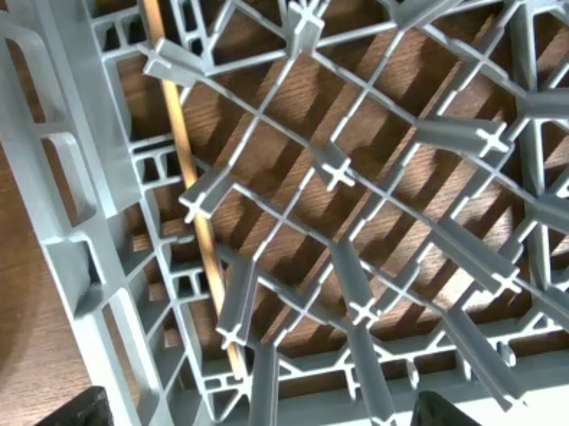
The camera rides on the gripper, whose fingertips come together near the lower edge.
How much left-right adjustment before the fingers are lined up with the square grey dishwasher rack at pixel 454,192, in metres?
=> Right: 0.109 m.
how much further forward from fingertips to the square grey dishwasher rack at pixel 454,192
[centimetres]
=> 17.2 cm.
